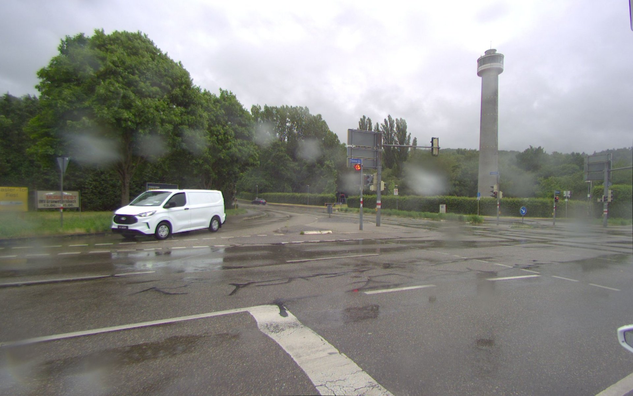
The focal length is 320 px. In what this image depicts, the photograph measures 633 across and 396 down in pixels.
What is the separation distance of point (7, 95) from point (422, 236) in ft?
151

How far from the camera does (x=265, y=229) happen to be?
1500 centimetres

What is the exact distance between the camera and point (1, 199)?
17.5 metres

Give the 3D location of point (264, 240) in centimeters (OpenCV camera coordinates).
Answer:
(-204, 144, 1229)

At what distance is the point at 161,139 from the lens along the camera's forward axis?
1988 centimetres

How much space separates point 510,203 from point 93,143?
4999 centimetres

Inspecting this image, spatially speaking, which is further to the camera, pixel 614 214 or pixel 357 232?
pixel 614 214

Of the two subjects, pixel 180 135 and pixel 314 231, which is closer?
pixel 314 231

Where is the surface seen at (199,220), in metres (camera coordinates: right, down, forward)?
(-5.33, 0.86, 14.46)

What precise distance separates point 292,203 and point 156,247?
188 ft

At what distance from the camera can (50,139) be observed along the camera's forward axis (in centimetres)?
1830

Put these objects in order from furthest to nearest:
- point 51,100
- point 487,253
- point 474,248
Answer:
point 51,100 → point 474,248 → point 487,253

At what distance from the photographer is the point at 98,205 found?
36.8m

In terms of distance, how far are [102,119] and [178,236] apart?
9261 mm

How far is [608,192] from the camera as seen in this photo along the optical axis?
38835 millimetres

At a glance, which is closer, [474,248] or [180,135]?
[474,248]

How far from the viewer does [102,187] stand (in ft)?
124

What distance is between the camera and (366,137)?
2158 centimetres

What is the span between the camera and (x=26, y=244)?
468 inches

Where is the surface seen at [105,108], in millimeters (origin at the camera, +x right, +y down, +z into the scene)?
(-11412, -4705, 17330)

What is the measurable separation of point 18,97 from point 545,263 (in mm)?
51590

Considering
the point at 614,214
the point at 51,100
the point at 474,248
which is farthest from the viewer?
the point at 614,214

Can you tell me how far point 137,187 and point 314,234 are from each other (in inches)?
1320
